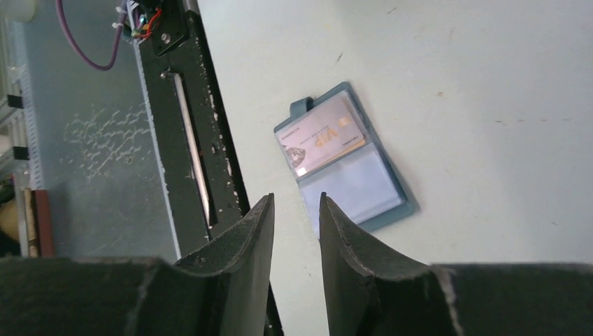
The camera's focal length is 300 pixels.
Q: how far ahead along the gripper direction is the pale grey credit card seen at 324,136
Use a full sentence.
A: Along the tool axis, the pale grey credit card seen at 324,136 sits beyond the tool tip by 6.0 in.
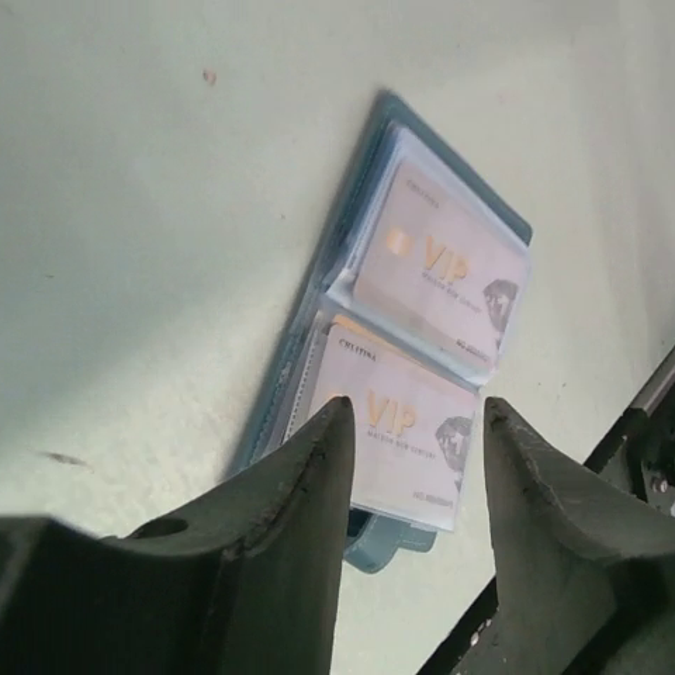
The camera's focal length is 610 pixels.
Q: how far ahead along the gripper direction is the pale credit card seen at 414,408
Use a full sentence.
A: Along the tool axis, the pale credit card seen at 414,408 sits beyond the tool tip by 1.8 in.
